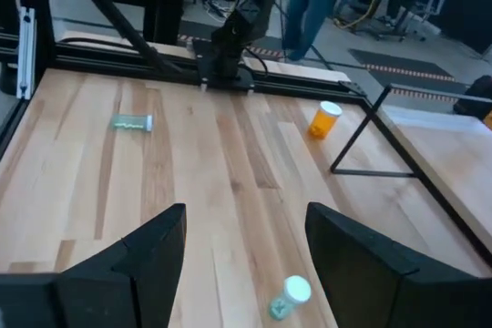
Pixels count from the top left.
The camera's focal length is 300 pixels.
### Which way should the wrist shift in the image, right or left, to go from hovering above the bottle at (138, 122) to hovering above the white cap at (298, 288)?
right

### A robot must reject the incorrect claim about distance to the camera. Which does it reject: the white cap at (298, 288) is nearer or the bottle at (138, 122) is nearer?
the bottle is nearer

### If the arm drove the camera straight at either of the white cap at (298, 288) or the bottle at (138, 122) at the same speed, which would leave less time to stop before impact?
the white cap

### From the camera's view, to which side is the bottle at (138, 122) displaced from the gripper, left or right?
left

